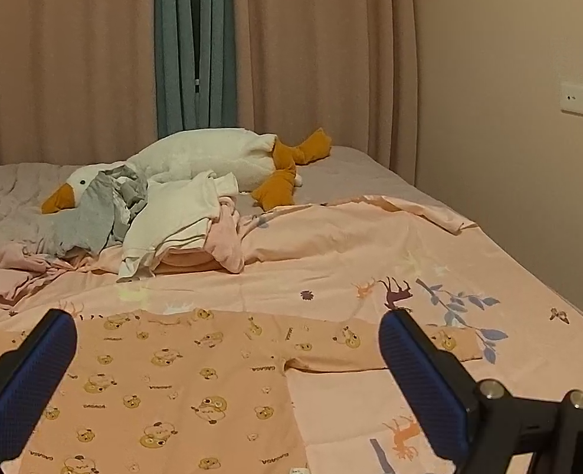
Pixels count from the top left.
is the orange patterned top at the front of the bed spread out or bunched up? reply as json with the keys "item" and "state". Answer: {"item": "orange patterned top", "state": "spread out"}
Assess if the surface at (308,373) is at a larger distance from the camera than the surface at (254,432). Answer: yes
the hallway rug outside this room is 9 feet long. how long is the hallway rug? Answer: 9 feet
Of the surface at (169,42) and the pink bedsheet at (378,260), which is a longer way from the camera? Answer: the surface at (169,42)
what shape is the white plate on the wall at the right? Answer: roughly rectangular
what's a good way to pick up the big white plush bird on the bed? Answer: grip it gently around its soft body and lift slowly so the clothes by its head don't get dragged along.
